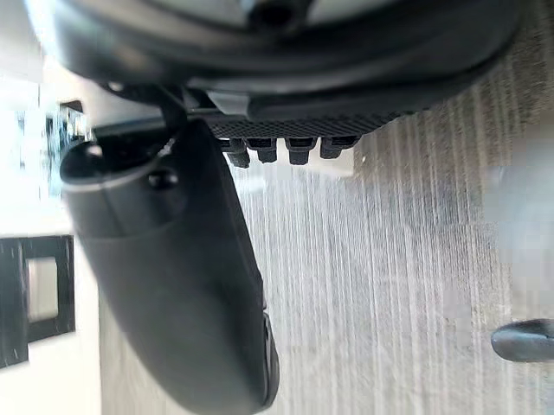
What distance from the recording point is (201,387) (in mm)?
66

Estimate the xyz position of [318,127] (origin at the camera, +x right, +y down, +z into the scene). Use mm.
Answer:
(12, -26, 81)

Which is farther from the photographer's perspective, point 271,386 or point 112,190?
point 271,386

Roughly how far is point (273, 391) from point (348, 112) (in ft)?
0.278

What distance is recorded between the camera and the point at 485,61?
0.055 metres

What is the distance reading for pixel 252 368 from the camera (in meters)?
0.070

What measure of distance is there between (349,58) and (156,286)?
59 millimetres

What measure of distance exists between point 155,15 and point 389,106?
0.050 metres

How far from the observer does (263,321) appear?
7.6cm

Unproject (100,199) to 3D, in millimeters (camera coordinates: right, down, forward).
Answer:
(-31, -2, 46)

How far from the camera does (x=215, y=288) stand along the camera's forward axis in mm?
60

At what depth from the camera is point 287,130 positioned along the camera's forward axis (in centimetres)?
8.3

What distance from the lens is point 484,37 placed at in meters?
0.051

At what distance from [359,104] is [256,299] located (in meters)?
0.056

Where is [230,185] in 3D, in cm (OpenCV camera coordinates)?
(-1.2, -0.6, 6.5)

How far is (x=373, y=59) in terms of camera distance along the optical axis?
0.163ft

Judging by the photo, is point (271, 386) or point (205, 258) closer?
point (205, 258)

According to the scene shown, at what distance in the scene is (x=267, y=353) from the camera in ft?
0.259

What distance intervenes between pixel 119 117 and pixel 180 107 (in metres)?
0.011
